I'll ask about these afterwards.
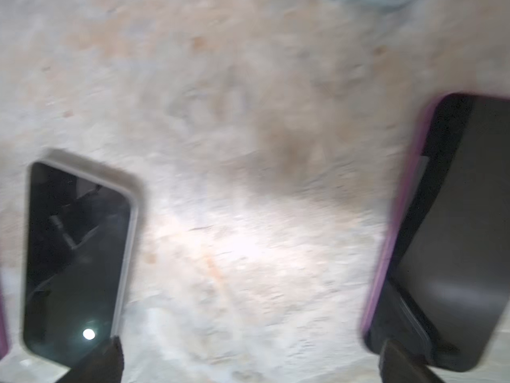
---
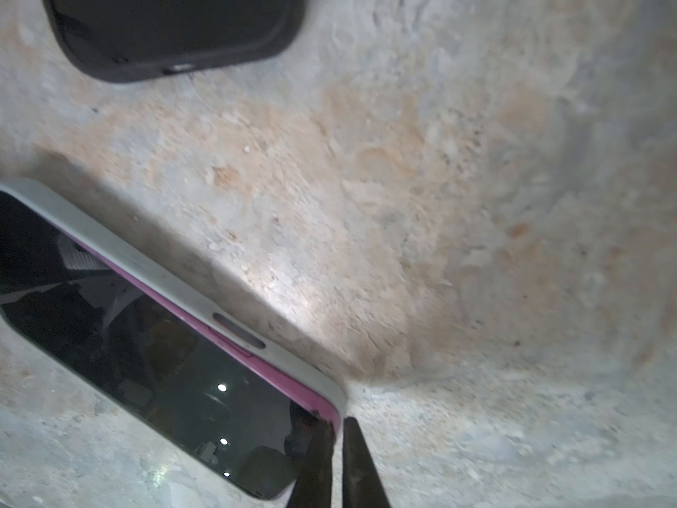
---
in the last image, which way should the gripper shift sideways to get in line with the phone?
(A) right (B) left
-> (B)
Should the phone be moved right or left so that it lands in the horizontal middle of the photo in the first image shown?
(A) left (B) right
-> (A)
